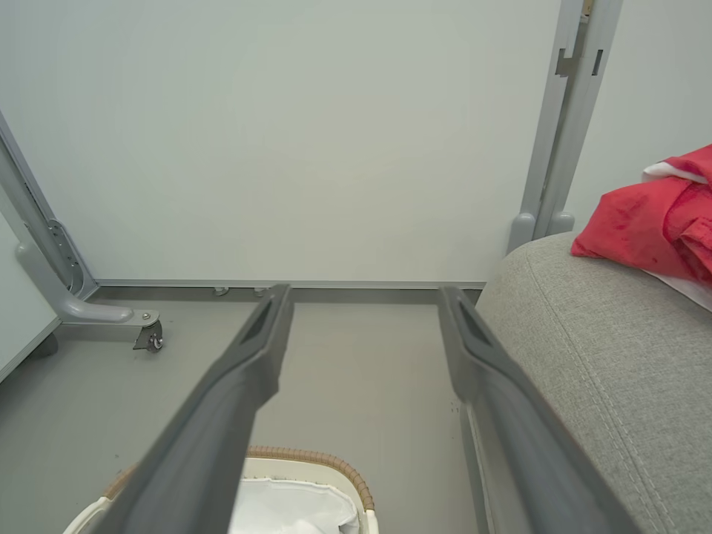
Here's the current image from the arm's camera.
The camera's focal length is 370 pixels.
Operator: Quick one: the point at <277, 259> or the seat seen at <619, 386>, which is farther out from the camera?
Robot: The point at <277, 259> is deeper.
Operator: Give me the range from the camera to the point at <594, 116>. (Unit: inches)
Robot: It's 20.7 in away.
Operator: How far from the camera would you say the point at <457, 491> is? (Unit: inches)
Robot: Somewhere near 16.3 in.
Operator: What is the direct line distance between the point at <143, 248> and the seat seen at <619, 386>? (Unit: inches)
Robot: About 31.8 in, straight-line.
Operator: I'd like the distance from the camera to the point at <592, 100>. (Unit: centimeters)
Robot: Estimated at 51.7 cm.
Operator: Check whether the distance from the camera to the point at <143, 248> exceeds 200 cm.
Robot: no
